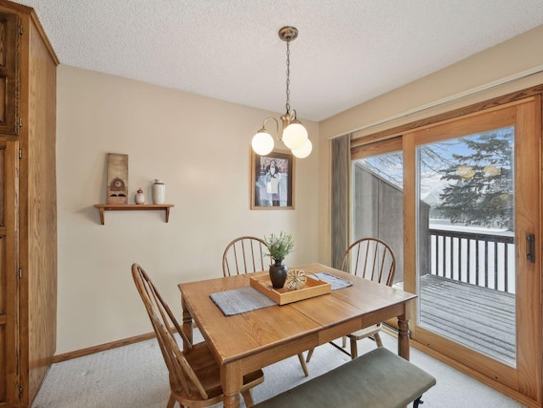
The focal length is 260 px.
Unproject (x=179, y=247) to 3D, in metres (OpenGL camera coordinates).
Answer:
(-0.94, -0.45, -2.66)

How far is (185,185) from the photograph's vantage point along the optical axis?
8.81 feet

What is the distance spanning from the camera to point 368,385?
1209mm

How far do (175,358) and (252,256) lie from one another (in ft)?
5.35

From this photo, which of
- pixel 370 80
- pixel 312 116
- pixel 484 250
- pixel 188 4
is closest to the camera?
pixel 188 4

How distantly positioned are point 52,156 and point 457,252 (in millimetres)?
3418

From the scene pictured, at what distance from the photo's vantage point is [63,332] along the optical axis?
2.19 metres

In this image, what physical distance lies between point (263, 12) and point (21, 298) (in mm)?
2287

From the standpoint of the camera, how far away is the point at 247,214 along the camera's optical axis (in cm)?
305

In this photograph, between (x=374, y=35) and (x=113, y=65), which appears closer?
(x=374, y=35)

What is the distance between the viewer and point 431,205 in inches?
91.0

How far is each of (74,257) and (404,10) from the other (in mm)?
3036

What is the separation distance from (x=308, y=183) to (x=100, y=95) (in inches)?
97.3

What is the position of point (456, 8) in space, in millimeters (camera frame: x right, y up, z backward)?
(1097, 1157, -1496)

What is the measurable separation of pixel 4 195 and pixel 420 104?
10.4 ft

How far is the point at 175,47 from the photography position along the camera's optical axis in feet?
6.35

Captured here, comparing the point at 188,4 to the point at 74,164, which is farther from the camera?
the point at 74,164

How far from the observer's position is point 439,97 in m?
2.17

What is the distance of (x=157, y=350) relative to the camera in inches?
91.8

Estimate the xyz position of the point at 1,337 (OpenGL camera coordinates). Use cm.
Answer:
(-159, -79, -155)

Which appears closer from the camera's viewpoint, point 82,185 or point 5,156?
point 5,156

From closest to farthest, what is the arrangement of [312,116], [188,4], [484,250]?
[188,4]
[484,250]
[312,116]

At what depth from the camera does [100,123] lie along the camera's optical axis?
7.59 feet
